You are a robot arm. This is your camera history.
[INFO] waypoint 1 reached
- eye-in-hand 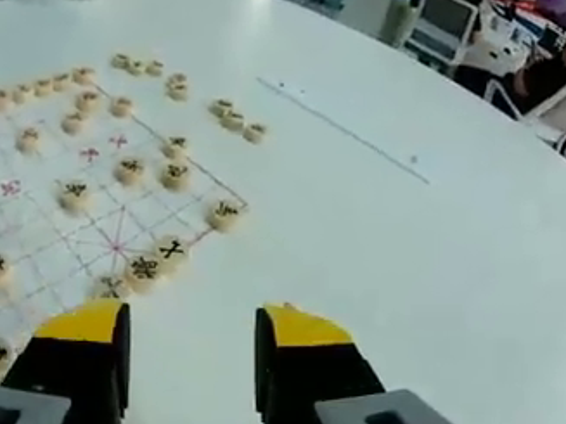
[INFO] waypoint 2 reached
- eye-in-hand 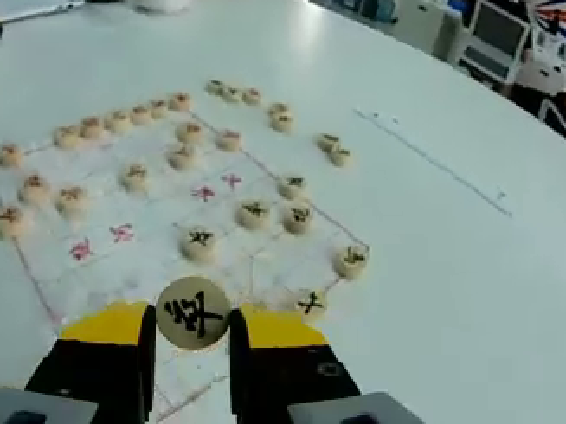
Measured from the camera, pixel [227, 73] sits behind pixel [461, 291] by 0.202 m.
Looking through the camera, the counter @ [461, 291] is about 0.322 m away.
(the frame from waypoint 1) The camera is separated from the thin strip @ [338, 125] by 0.502 m.
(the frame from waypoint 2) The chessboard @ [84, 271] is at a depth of 0.235 m.
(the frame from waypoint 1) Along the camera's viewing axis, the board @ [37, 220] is 0.242 m out.
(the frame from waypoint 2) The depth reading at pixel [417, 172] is 0.451 m.
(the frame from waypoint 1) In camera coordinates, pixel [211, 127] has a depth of 0.406 m.
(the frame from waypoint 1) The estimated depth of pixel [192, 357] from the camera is 0.223 m.
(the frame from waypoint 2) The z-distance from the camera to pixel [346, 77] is 0.632 m.
